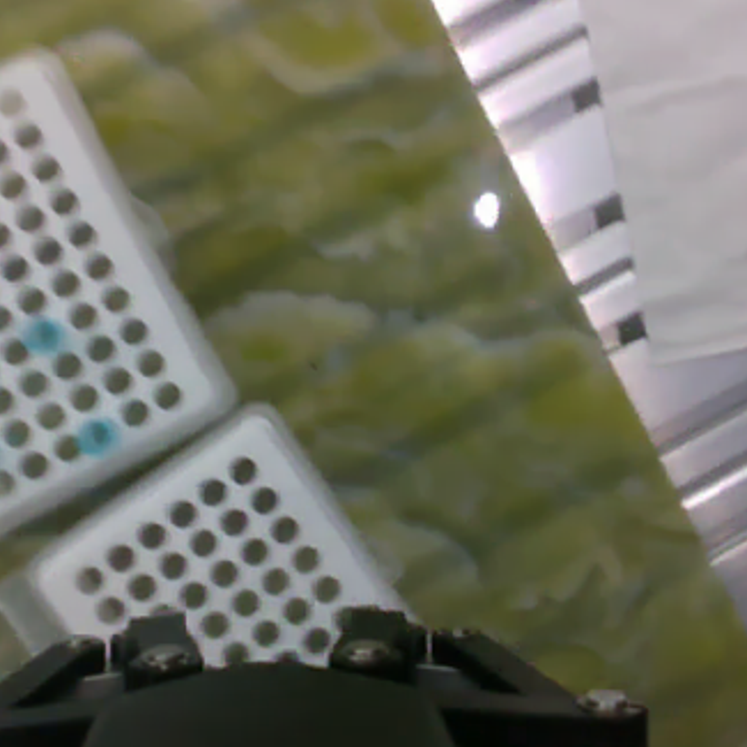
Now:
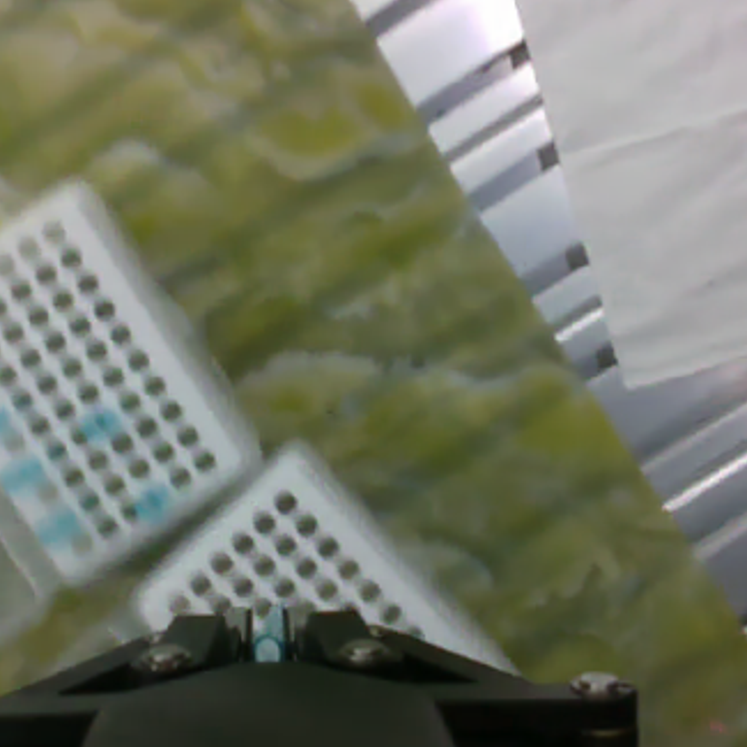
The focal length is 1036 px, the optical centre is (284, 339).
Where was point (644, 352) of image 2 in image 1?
[677, 324]
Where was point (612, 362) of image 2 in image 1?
[640, 333]
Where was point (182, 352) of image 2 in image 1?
[154, 264]
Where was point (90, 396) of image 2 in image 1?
[34, 305]
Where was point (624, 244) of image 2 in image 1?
[664, 200]
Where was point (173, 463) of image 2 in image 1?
[129, 395]
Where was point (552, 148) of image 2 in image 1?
[593, 86]
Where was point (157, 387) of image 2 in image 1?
[120, 301]
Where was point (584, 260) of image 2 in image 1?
[619, 215]
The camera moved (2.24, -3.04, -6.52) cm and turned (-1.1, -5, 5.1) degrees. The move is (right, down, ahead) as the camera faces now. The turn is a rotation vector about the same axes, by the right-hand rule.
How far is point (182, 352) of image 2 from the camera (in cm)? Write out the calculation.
Match in image 1: (154, 264)
Lens distortion: small
With the camera's turn undone = (154, 264) rotated by (1.1, 5, -5.1) degrees = (238, 252)
Shift in y = 252 - 352 = -100 px
Pixels from centre = 252 - 339 = -87 px
Depth = (focal length * move down - pixels from centre * move ahead) / shift = (1036 * (-3.04) - (-87) * (-6.52)) / (-100) = (-3149.44 - 567.24) / (-100) = -3716.68 / (-100) = 37.2 cm
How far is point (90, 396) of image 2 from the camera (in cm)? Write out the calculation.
Match in image 1: (34, 305)
Lens distortion: small
With the camera's turn undone = (34, 305) rotated by (1.1, 5, -5.1) degrees = (125, 304)
Shift in y = 304 - 396 = -92 px
Pixels from centre = 304 - 339 = -35 px
Depth = (focal length * move down - pixels from centre * move ahead) / shift = (1036 * (-3.04) - (-35) * (-6.52)) / (-92) = (-3149.44 - 228.2) / (-92) = -3377.64 / (-92) = 36.7 cm
